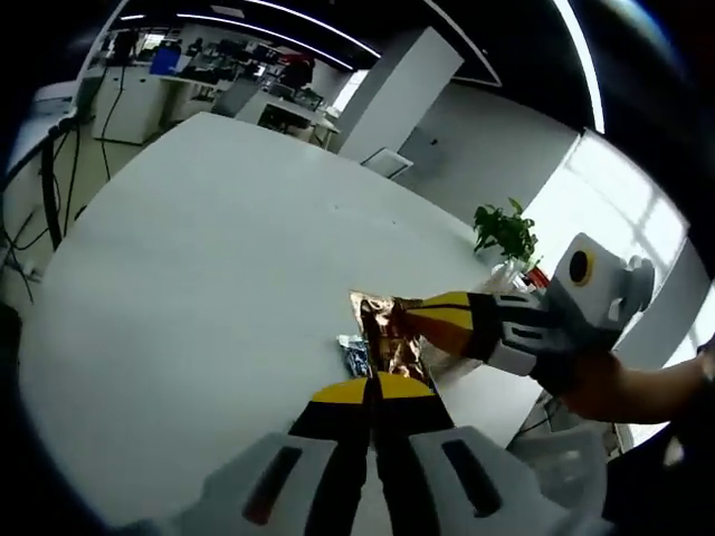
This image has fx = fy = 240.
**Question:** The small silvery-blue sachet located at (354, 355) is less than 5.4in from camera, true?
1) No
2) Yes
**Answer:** 1

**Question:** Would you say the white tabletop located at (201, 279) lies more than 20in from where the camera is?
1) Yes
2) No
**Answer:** 2

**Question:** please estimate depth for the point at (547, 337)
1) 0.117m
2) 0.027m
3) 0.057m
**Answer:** 1

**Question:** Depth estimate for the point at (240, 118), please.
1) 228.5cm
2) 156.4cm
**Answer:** 2

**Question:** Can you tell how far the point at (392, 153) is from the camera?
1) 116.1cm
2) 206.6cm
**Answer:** 1

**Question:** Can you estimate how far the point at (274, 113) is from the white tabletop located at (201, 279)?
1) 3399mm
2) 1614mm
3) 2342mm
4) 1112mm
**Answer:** 1

